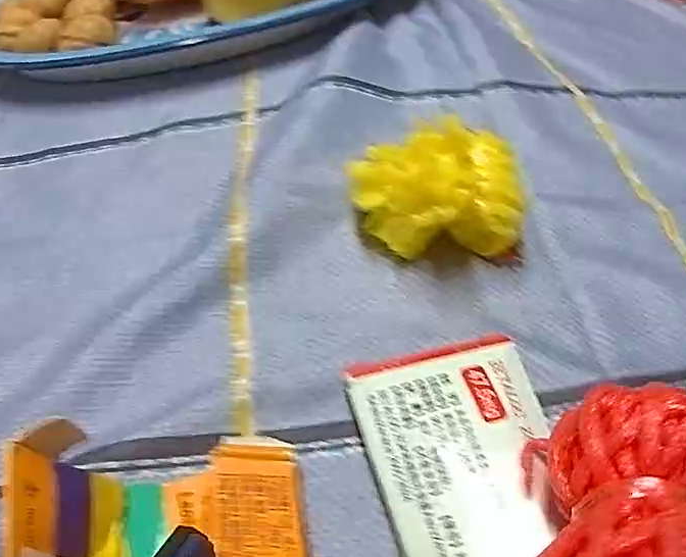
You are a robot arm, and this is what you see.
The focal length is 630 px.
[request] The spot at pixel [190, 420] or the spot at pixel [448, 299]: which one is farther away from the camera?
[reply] The spot at pixel [448, 299].
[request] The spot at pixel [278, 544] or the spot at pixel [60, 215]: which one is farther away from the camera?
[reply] The spot at pixel [60, 215].
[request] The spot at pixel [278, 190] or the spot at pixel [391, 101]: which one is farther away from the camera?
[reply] The spot at pixel [391, 101].
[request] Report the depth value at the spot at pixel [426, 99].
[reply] Approx. 26.9 cm.
